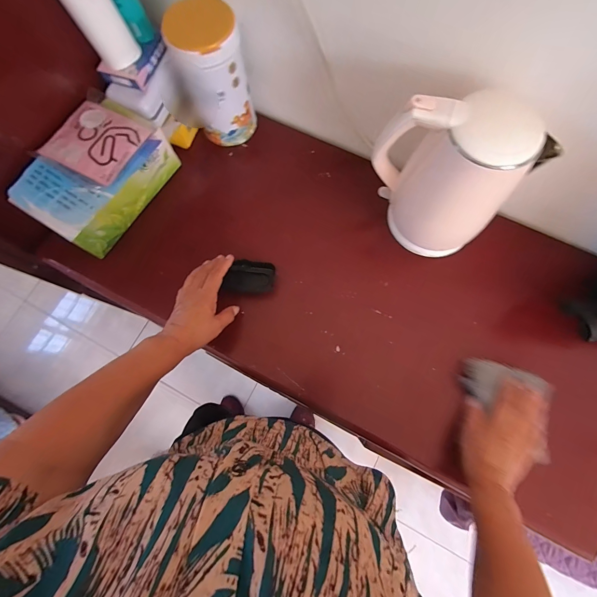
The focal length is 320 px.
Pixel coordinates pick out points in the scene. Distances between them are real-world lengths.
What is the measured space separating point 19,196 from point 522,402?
80.4 cm

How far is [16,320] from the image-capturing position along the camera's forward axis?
1.28 metres

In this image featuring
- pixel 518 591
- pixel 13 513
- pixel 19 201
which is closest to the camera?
pixel 13 513

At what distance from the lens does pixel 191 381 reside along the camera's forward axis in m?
1.13

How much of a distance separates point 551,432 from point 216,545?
0.59 meters

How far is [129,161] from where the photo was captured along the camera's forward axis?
0.49 meters

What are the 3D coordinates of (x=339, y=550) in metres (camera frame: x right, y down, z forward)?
(0.027, 0.170, 0.215)

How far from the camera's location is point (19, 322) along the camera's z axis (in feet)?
4.22

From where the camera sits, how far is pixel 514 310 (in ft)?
2.02

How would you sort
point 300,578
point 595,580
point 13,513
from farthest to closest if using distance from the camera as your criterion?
point 595,580, point 13,513, point 300,578

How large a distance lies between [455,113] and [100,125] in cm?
51.1

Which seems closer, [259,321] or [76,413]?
[76,413]

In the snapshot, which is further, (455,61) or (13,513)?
(455,61)

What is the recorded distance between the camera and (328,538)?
22.0 centimetres

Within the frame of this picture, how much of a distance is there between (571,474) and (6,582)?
675 mm

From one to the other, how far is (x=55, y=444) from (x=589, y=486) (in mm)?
699

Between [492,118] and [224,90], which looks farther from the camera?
[224,90]

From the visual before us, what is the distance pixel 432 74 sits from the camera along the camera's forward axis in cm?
51.6

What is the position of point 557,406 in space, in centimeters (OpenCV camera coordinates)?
(44.6, 18.6, 54.1)

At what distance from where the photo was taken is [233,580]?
19.1cm

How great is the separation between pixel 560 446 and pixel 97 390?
683mm

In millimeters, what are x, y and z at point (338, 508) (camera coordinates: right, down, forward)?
(31, 164, 248)

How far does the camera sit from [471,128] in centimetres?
35.5
